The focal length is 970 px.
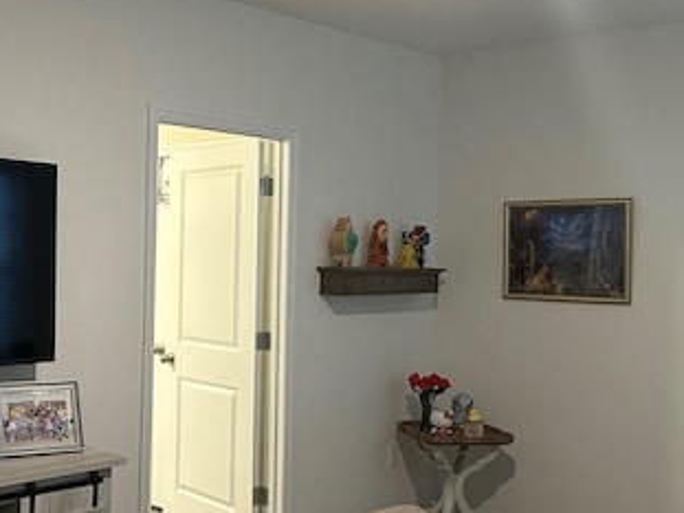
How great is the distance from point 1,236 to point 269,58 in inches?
65.7

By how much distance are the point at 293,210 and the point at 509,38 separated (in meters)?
1.44

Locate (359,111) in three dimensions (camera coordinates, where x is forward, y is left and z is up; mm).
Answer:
(4908, -81, 726)

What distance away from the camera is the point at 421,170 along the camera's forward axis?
17.5 ft

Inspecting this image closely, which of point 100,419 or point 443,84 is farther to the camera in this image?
point 443,84

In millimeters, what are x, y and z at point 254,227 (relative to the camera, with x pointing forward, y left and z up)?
(4640, 425, 137)

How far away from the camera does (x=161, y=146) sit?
5331 millimetres

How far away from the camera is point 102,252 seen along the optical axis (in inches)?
144

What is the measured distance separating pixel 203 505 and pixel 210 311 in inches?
39.6

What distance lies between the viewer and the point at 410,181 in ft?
17.3

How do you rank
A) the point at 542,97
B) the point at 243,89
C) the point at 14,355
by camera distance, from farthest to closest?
the point at 542,97, the point at 243,89, the point at 14,355

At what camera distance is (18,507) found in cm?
291

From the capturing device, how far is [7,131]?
3.32 metres

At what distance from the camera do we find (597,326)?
489 cm

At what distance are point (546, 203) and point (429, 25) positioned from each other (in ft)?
3.56

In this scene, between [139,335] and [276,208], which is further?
[276,208]

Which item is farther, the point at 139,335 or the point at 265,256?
the point at 265,256

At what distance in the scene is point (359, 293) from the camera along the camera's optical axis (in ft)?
15.6

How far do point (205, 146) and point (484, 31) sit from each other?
1487 millimetres

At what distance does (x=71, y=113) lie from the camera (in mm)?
3535

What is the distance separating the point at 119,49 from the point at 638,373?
9.27 ft

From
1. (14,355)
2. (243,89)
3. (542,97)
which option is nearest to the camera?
(14,355)

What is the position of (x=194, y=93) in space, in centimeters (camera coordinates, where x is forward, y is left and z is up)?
(403, 62, 68)
